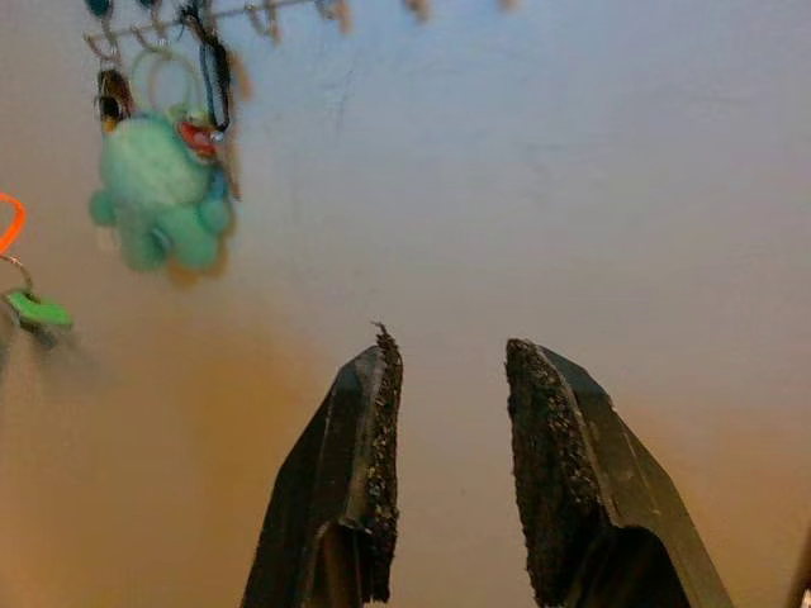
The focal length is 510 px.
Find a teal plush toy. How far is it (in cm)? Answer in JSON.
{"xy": [165, 202], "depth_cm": 30.2}
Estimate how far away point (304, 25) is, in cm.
26.8
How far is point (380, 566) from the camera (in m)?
0.077
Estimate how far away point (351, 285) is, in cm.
30.4
